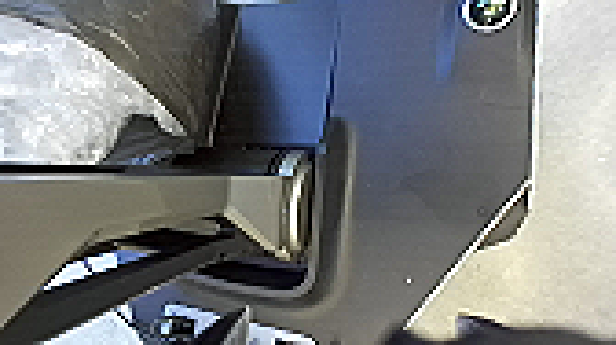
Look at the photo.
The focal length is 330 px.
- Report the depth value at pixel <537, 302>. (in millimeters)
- Estimated at 589 millimeters.
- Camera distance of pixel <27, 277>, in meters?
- I'd estimate 0.136 meters.
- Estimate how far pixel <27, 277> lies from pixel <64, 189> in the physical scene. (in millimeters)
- It's about 38 millimeters.
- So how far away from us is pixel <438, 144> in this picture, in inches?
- Maybe 14.6 inches.
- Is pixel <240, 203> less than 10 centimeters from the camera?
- no
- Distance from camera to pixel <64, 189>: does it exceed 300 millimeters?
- no
